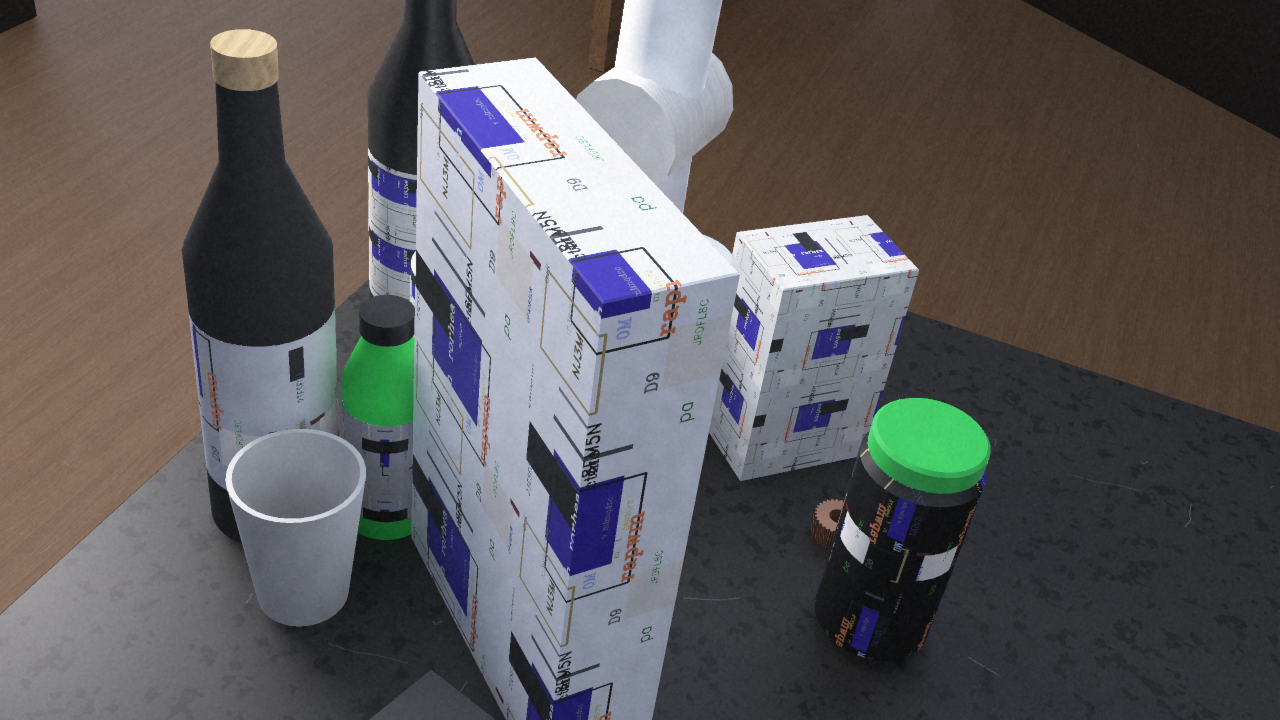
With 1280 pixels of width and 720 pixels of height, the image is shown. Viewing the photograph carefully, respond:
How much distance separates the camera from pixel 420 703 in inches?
26.42

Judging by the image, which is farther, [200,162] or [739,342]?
[200,162]

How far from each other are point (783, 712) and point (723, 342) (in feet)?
0.938

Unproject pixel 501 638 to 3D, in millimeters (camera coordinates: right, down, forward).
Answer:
(-71, 142, 682)

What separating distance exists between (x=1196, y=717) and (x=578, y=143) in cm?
49.2

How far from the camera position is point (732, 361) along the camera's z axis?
85.6 cm

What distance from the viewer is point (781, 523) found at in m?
0.847

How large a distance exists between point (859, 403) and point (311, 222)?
14.83 inches

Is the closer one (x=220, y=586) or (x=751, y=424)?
(x=220, y=586)

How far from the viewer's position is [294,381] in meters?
0.712

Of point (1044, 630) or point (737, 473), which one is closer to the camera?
point (1044, 630)

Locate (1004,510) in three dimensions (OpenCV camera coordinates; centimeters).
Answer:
(24.1, 9.9, 88.1)

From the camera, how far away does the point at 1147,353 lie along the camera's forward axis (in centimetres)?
215.3

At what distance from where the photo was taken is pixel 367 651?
730mm

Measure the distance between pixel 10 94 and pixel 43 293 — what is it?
624 mm

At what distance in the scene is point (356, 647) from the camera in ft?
2.401

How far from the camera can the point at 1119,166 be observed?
265.6cm
